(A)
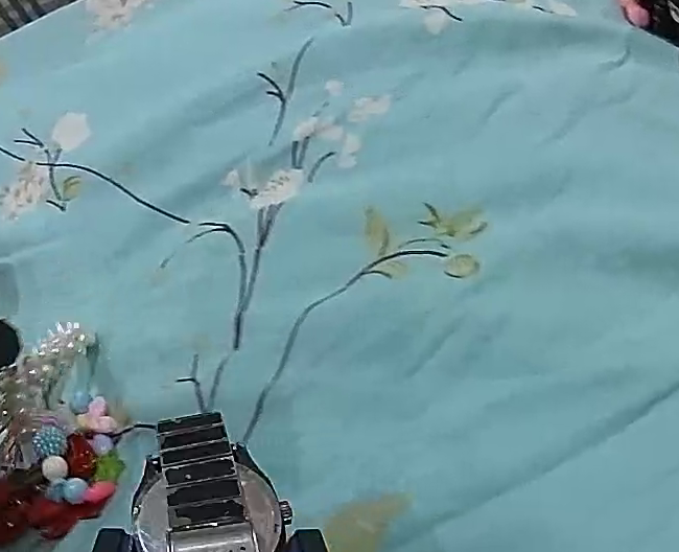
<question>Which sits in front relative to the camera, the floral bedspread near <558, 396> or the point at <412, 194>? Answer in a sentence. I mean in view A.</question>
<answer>Of the point at <412, 194> and the floral bedspread near <558, 396>, the one nearer the lens is the floral bedspread near <558, 396>.</answer>
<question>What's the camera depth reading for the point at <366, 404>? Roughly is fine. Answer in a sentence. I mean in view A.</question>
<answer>The camera sees the point at <366, 404> at a depth of 18 cm.</answer>
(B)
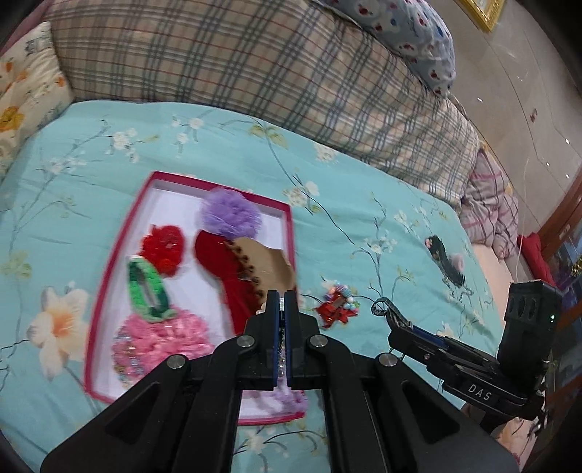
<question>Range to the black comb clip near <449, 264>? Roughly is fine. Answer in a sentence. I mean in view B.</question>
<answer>Seen from the camera, the black comb clip near <449, 264> lies at a depth of 43 cm.</answer>
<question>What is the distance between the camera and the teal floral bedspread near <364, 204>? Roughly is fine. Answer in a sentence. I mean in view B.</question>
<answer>From where the picture was taken, the teal floral bedspread near <364, 204> is about 43 cm away.</answer>
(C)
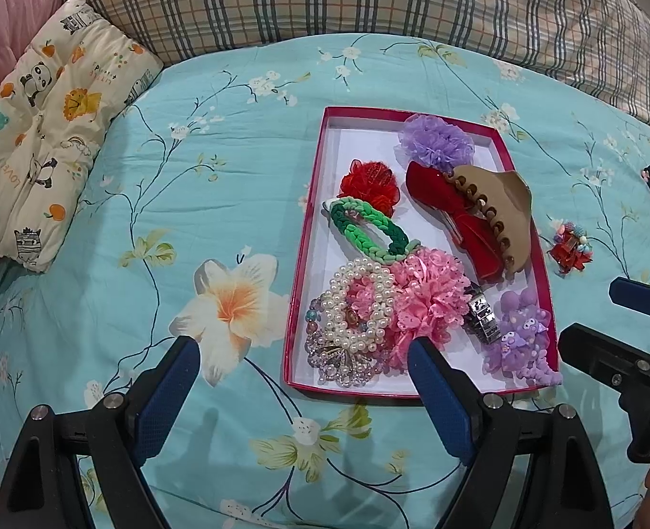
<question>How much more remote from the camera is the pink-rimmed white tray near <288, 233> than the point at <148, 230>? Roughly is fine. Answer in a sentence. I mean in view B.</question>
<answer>From the viewpoint, the pink-rimmed white tray near <288, 233> is farther than the point at <148, 230> by approximately 7 cm.</answer>
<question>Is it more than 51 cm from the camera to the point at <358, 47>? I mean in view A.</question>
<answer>no</answer>
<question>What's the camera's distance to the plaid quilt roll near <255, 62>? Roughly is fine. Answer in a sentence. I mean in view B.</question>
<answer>The picture puts the plaid quilt roll near <255, 62> at a depth of 32 cm.</answer>
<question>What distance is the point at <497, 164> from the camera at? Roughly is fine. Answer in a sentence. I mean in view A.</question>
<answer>The z-distance from the camera to the point at <497, 164> is 22 cm.</answer>
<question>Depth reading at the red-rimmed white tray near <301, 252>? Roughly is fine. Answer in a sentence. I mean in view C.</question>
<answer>From where the picture was taken, the red-rimmed white tray near <301, 252> is about 22 cm away.</answer>
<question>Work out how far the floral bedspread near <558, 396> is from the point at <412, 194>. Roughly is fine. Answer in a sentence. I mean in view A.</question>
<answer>The straight-line distance between the floral bedspread near <558, 396> and the point at <412, 194> is 9 cm.</answer>
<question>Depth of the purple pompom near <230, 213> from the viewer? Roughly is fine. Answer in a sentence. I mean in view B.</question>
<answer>The distance from the camera to the purple pompom near <230, 213> is 28 cm.</answer>
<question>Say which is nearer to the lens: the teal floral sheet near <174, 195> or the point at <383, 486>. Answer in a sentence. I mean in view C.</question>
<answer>Between the teal floral sheet near <174, 195> and the point at <383, 486>, the lens is nearest to the point at <383, 486>.</answer>
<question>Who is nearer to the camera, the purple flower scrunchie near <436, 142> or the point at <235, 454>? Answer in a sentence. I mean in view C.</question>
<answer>Between the purple flower scrunchie near <436, 142> and the point at <235, 454>, the one closer to the camera is the point at <235, 454>.</answer>
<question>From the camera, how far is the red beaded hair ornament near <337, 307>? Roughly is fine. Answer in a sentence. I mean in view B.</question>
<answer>The distance from the camera to the red beaded hair ornament near <337, 307> comes out to 29 cm.</answer>
